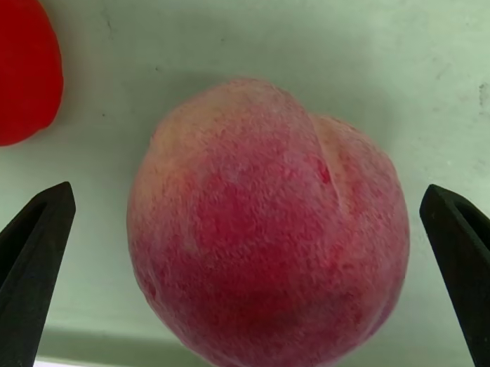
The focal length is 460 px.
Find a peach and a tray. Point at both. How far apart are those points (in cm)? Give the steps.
Peach: at (269, 217), depth ≈ 8.0 cm
Tray: at (479, 61), depth ≈ 13.1 cm
Offset across the image ≈ 8.1 cm
Depth offset = 13.1 − 8.0 = 5.1 cm
Straight-line distance = √(offset across the image² + depth offset²) = √(8.1² + 5.1²) = 9.6 cm
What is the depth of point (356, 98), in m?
0.138
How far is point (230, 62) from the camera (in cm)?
13.7
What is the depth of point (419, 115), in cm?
13.9
